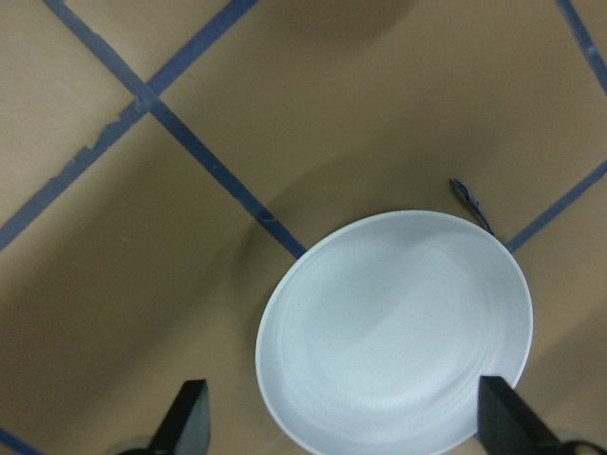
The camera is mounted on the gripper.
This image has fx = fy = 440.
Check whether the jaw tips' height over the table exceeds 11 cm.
Yes.
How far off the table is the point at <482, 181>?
About 0.0 cm.
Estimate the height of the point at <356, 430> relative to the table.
About 1.6 cm.
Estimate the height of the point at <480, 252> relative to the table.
About 1.7 cm.
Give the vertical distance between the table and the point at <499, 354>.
About 1.7 cm.
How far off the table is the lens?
About 29.5 cm.
